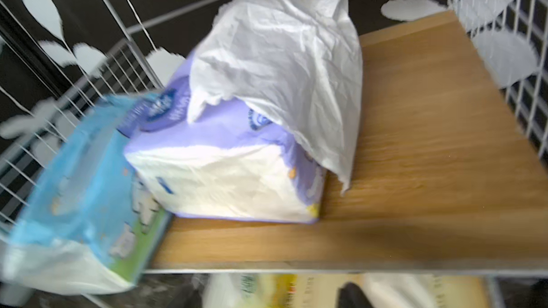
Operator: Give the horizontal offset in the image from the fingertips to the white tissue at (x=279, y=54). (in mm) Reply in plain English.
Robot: For the white tissue at (x=279, y=54): 6 millimetres right.
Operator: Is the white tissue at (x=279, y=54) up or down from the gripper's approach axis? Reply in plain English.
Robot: You'd move up.
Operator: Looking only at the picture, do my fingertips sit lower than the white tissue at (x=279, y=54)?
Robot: Yes.
